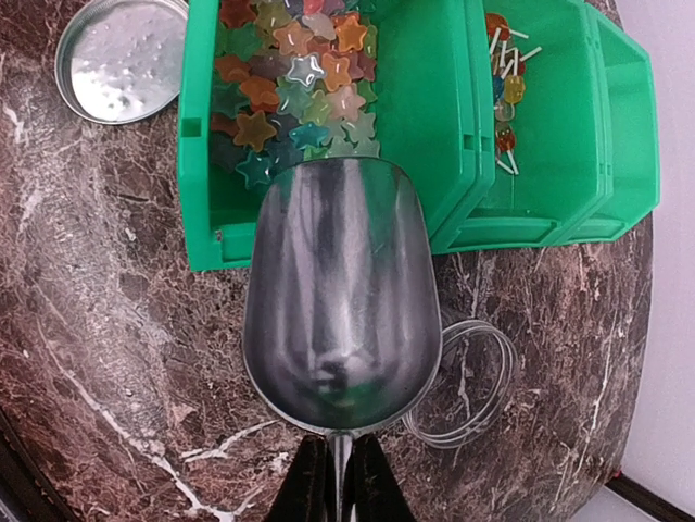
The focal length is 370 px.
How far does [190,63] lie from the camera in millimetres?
107

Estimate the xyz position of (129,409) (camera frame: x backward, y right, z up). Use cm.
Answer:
(-19.5, -13.0, -9.2)

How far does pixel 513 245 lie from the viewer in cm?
22.8

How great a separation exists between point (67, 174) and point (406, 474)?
33.3 cm

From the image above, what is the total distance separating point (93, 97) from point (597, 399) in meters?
0.600

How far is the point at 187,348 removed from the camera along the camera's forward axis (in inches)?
8.05

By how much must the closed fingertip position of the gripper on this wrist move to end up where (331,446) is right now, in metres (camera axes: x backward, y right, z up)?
(0.011, -0.002, 0.007)

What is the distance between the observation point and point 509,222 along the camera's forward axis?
0.213 meters

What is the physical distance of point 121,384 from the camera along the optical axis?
19.2 cm

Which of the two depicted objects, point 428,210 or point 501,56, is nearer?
point 428,210

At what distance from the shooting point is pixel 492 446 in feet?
1.041

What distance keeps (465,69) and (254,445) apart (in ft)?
0.834

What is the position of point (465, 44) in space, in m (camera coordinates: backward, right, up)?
(-0.143, 0.058, 0.099)

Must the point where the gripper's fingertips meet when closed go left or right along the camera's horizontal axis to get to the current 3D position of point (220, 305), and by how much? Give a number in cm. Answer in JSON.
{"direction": "left", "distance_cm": 6.8}

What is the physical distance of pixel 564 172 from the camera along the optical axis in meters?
0.218

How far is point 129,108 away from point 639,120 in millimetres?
390

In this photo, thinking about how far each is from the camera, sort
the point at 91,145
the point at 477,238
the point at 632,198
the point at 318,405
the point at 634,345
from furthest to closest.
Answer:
the point at 634,345 > the point at 632,198 > the point at 477,238 > the point at 91,145 > the point at 318,405

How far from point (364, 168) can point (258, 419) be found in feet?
0.630

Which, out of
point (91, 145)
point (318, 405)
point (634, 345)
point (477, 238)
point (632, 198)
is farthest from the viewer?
point (634, 345)

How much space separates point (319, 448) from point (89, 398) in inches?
7.36

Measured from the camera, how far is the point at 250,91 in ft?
0.565

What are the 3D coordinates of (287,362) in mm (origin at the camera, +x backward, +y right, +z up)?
(-88, -12, -24)

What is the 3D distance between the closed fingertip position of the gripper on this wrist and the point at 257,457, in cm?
17.0

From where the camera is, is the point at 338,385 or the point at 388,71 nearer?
the point at 338,385

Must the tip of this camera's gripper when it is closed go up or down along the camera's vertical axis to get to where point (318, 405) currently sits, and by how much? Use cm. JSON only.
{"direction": "up", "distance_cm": 1.8}

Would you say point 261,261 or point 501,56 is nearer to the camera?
point 261,261

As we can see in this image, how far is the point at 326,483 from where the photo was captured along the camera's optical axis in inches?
2.77
